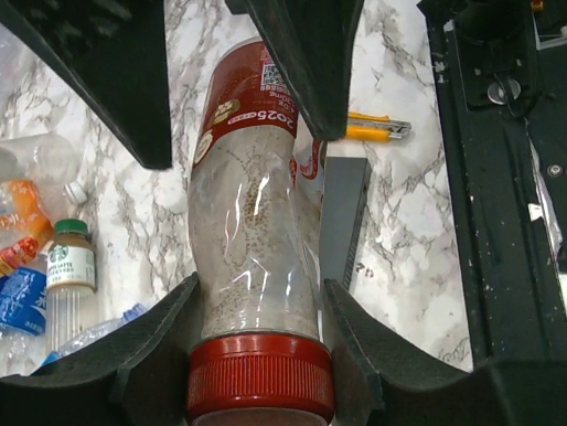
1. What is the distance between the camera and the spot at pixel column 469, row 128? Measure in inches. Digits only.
17.4
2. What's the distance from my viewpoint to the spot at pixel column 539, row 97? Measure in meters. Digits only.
0.426
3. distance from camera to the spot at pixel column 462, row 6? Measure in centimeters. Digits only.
43.3
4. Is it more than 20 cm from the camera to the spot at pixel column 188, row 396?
No
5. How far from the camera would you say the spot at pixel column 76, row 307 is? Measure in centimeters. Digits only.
53.4
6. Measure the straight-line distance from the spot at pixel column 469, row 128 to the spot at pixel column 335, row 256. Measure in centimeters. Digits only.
19.0
